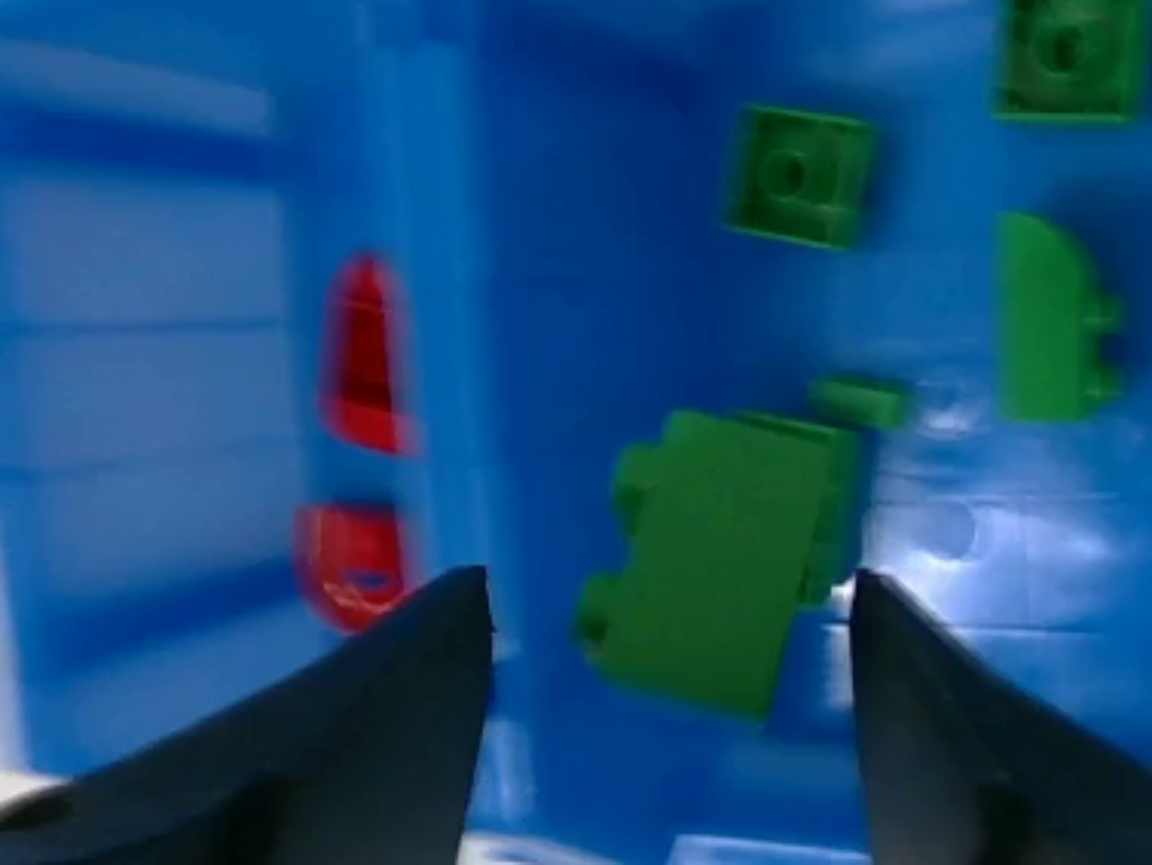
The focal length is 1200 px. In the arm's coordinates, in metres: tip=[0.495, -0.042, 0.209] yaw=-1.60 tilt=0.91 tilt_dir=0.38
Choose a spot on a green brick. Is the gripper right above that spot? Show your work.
Green brick: at (1074, 29)
Spot straight below the gripper: (1009, 488)
Error right in the image ~ 0.018 m
Error up in the image ~ 0.108 m
Image right, in the arm's axes = (cos(yaw), sin(yaw)) = (cos(-1.60), sin(-1.60)) = (-0.029, -1.000)
Image up, in the arm's axes = (-sin(yaw), cos(yaw)) = (1.000, -0.029)
Move = error right * image right + error up * image up = 0.018 * (-0.029, -1.000) + 0.108 * (1.000, -0.029) = (0.107, -0.021) m
New position = tip + move = (0.495, -0.042) + (0.107, -0.021) = (0.602, -0.063) m
Distance to move = sqrt(0.107**2 + (-0.021)**2) = 0.109 m
Lined up (within 0.02 m)? 0.109 >= 0.02, so no
